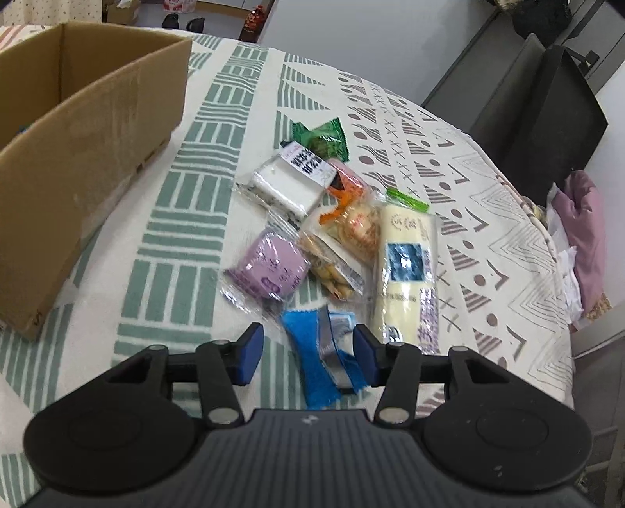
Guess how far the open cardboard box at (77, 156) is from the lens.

9.6 cm

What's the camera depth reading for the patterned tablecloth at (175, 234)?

17.6 cm

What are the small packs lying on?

The small packs are lying on a patterned tablecloth.

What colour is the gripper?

Black and dark grey

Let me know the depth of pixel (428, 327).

17.3 cm

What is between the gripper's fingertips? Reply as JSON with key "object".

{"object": "blue packet"}

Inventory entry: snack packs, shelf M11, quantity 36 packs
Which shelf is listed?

The listed shelf is M11.

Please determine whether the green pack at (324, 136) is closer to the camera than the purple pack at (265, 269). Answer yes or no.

no

